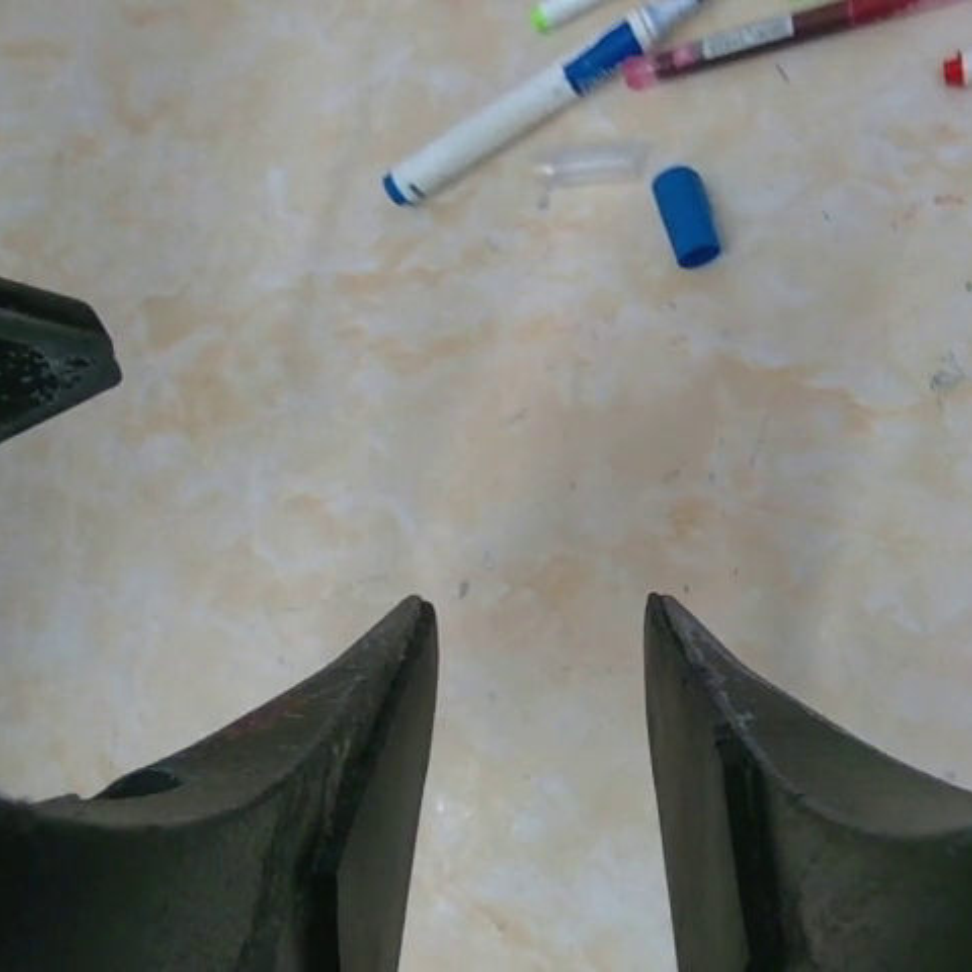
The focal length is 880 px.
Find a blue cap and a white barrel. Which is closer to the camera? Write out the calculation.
Blue cap: pixel (679, 191), depth: about 28.4 cm
White barrel: pixel (434, 167), depth: about 33.0 cm
Depths: 28.4 < 33.0
Answer: blue cap
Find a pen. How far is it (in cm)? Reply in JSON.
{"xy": [572, 75], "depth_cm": 30.8}
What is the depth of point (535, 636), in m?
0.294
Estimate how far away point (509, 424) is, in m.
0.311
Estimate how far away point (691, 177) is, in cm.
28.5
